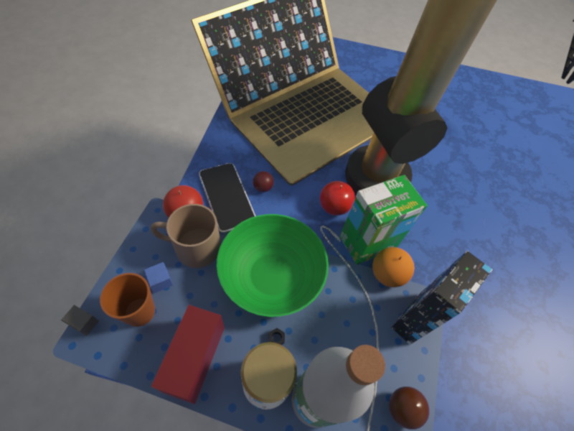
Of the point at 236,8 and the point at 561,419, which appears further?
the point at 236,8

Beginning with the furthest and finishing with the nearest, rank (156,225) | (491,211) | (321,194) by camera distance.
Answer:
(491,211)
(321,194)
(156,225)

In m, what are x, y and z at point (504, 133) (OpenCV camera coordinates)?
(0.540, -0.202, 0.909)

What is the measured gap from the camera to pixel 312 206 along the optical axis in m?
0.75

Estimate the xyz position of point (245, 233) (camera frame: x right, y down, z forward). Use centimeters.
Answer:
(-7.6, 3.2, 66.4)

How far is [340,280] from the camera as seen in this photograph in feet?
2.20

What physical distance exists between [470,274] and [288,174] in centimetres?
40.8

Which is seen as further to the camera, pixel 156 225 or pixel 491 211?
pixel 491 211

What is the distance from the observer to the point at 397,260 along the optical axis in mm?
627

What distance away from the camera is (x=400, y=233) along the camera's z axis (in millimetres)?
642

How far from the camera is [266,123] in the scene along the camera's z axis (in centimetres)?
84.8

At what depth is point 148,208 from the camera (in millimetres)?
719

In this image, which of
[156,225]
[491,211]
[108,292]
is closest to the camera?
[108,292]

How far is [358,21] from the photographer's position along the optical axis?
8.125 ft

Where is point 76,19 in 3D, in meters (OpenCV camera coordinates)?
(-1.294, -1.202, 2.252)

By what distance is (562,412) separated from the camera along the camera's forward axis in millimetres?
581

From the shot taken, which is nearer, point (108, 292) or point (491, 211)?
point (108, 292)

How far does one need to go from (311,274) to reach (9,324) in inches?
48.94

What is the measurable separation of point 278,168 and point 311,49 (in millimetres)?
352

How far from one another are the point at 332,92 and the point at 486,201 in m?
0.44

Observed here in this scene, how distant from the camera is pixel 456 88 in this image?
98.8 centimetres

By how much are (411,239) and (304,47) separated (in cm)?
53.4

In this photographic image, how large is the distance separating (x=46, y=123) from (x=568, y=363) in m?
2.15
